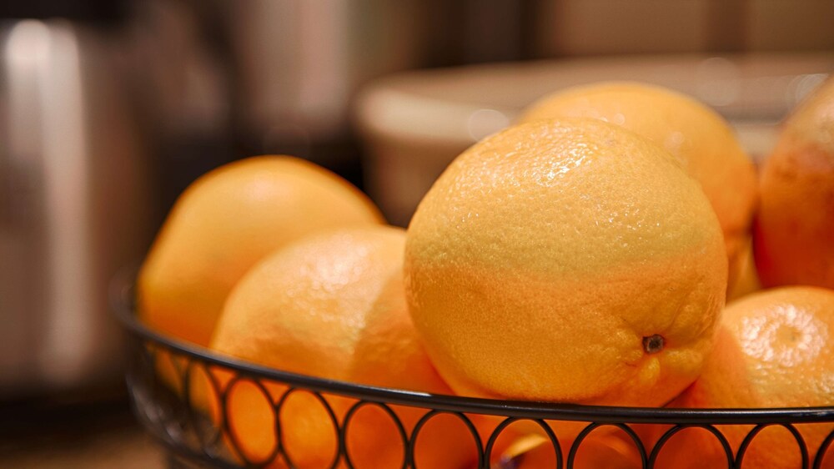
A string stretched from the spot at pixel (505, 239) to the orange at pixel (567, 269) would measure 1.7 centimeters.
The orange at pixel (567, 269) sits 30.6 centimeters from the camera.
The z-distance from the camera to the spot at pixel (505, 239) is 31.1 centimeters.
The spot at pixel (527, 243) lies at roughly 30.9 centimeters from the camera.
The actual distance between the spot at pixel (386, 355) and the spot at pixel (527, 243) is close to 6.3 centimeters.
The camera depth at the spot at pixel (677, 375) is 32.1 centimeters.
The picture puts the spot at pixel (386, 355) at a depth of 35.0 centimeters.
